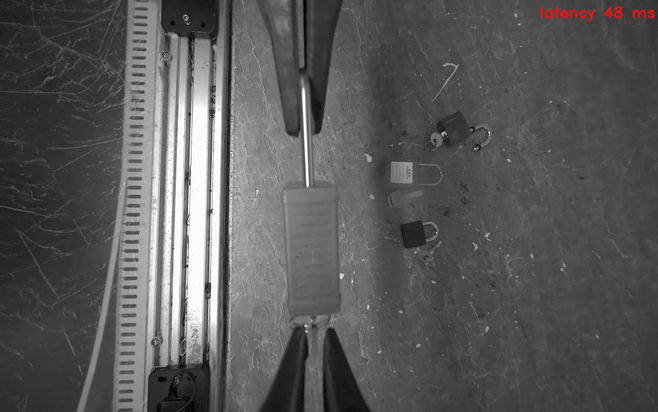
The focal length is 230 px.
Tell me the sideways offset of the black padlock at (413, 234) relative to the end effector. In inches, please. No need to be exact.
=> 6 inches right
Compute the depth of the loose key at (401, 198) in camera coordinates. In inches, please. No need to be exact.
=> 13 inches
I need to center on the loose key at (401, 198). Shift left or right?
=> Right
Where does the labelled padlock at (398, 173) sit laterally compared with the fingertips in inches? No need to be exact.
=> 5 inches right
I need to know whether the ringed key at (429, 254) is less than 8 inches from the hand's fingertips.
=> No
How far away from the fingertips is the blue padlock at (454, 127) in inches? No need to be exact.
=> 14 inches
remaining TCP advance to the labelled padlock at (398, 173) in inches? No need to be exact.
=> 9 inches
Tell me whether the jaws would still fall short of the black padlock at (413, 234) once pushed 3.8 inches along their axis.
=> Yes
